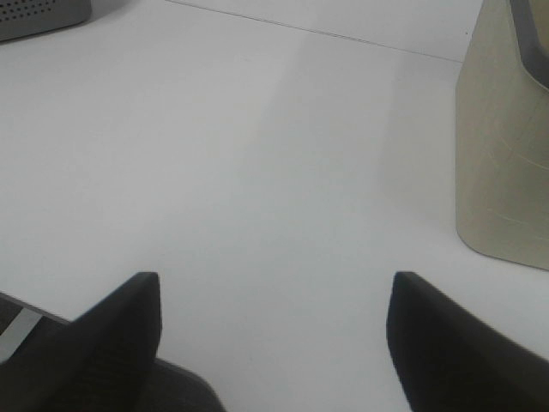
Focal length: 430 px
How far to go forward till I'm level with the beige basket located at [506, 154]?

23.0 cm

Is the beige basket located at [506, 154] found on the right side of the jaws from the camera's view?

Yep

